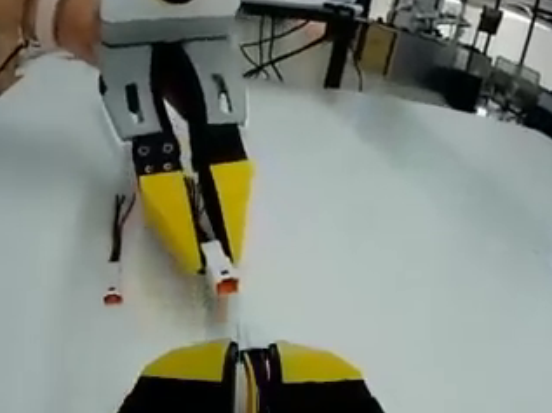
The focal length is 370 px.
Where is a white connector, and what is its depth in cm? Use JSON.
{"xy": [222, 272], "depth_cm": 16.3}
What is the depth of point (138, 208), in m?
0.252
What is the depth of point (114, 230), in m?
0.224
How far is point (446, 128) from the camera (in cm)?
56.8
